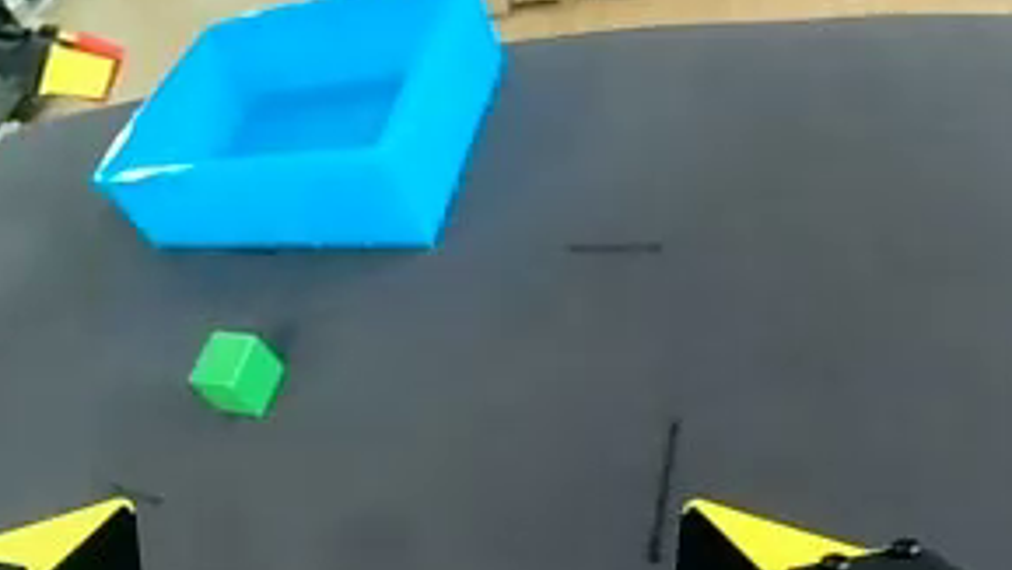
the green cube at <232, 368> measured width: 4.2 centimetres
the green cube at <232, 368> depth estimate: 35.0 centimetres
